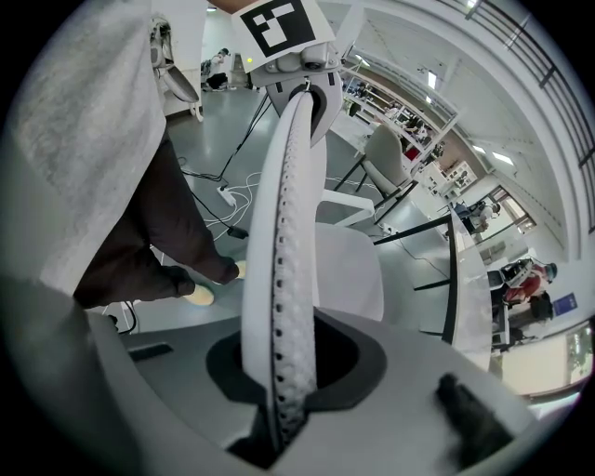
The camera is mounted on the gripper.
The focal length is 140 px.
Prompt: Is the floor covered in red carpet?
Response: No, it's a smooth grey floor.

Prompt: Assess if point (361, 296) is at a larger distance from the camera than point (351, 155).
Response: Nope.

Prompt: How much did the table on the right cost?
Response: The photo can't show its price.

Prompt: Which of these is closer to the viewer: point (352, 244) or point (342, 218)?
Response: point (352, 244)

Prompt: What depth would a depth sensor at the camera report for point (429, 261) (m)? Round it. Digits only.
Response: 1.5

Prompt: From where the camera stands, is point (231, 160) or the seat located at (353, 270) closer?
Response: seat located at (353, 270)

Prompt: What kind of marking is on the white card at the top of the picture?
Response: It has a blocky black-and-white square pattern, like a printed visual marker.

